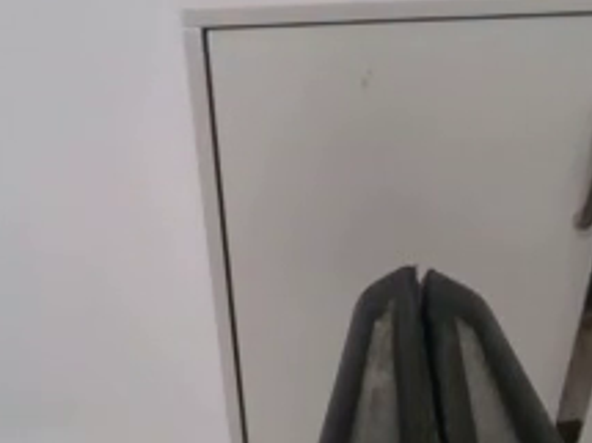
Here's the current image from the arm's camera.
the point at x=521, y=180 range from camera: 51.2 centimetres
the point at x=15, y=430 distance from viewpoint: 96.1 centimetres
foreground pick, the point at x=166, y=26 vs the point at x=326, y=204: The point at x=326, y=204
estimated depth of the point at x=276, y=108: 46.6 centimetres
